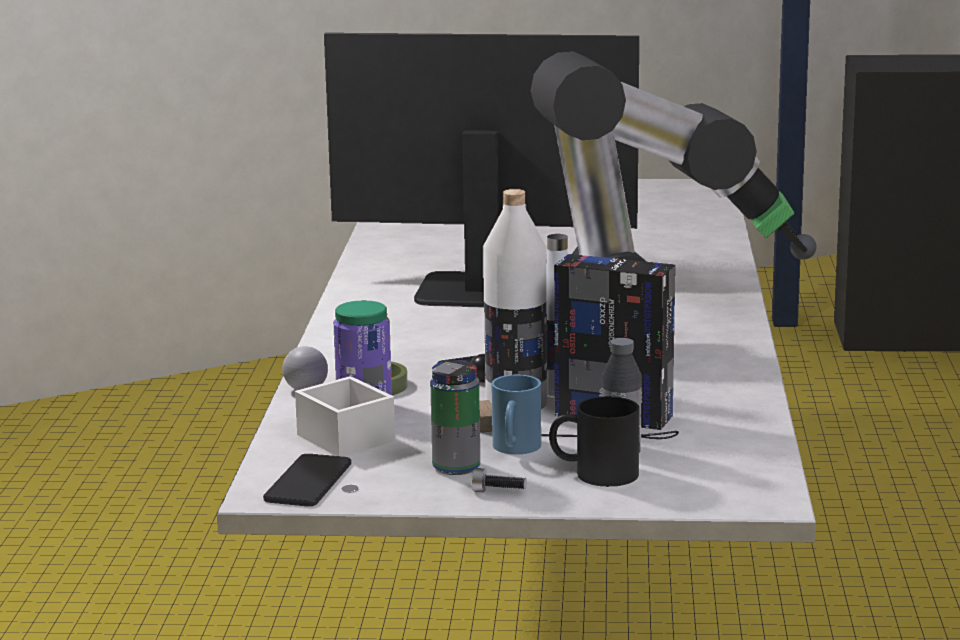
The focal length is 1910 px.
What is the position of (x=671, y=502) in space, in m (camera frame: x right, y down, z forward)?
(0.240, 0.229, 2.395)

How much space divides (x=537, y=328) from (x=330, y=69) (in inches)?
28.32

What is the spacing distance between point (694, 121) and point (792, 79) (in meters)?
2.649

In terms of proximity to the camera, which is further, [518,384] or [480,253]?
[480,253]

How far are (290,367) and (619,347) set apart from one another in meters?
0.526

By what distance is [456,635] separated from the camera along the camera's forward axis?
151.15 inches

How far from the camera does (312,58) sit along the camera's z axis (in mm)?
5259

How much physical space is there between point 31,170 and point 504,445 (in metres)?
2.759

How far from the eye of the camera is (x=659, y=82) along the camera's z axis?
229.00 inches

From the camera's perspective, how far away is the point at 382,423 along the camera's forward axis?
258.3 cm

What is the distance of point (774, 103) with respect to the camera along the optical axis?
6.042 metres

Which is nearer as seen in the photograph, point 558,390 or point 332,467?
point 332,467

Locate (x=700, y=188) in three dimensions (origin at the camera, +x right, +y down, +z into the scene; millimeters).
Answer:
(446, -266, 3867)

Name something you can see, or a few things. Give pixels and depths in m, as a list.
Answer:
- box (606, 315): 2.604 m
- monitor (454, 136): 3.152 m

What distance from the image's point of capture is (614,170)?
279.3cm

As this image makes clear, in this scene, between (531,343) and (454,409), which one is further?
(531,343)

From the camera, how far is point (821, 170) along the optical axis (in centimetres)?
620.6

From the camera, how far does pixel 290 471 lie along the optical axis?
2489 mm
